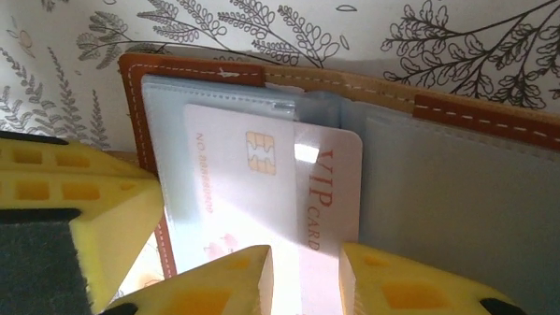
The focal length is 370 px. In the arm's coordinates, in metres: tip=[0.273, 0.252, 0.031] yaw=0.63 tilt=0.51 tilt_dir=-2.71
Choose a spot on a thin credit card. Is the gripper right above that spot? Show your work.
Thin credit card: pixel (279, 181)
Where the gripper would land: (314, 250)
Error right in the image ≈ -0.010 m
Error up in the image ≈ 0.018 m
Image right, in the arm's axes = (cos(yaw), sin(yaw)) = (cos(0.63), sin(0.63)) = (0.808, 0.589)
Image up, in the arm's axes = (-sin(yaw), cos(yaw)) = (-0.589, 0.808)
Move = error right · image right + error up · image up = -0.010 · (0.808, 0.589) + 0.018 · (-0.589, 0.808) = (-0.019, 0.009) m
Target = tip + move = (0.273, 0.252) + (-0.019, 0.009) = (0.254, 0.261) m
Distance to move = √((-0.019)² + 0.009²) = 0.021 m
Lined up (within 0.02 m)? 0.021 ≥ 0.02, so no
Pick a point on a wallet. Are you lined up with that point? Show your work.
Wallet: pixel (481, 189)
Where the gripper would land: (314, 250)
Error right in the image ≈ 0.036 m
Error up in the image ≈ 0.026 m
Image right, in the arm's axes = (cos(yaw), sin(yaw)) = (cos(0.63), sin(0.63)) = (0.808, 0.589)
Image up, in the arm's axes = (-sin(yaw), cos(yaw)) = (-0.589, 0.808)
Move = error right · image right + error up · image up = 0.036 · (0.808, 0.589) + 0.026 · (-0.589, 0.808) = (0.014, 0.042) m
Target = tip + move = (0.273, 0.252) + (0.014, 0.042) = (0.287, 0.294) m
Distance to move = √(0.014² + 0.042²) = 0.044 m
Lined up (within 0.02 m)? 0.044 ≥ 0.02, so no
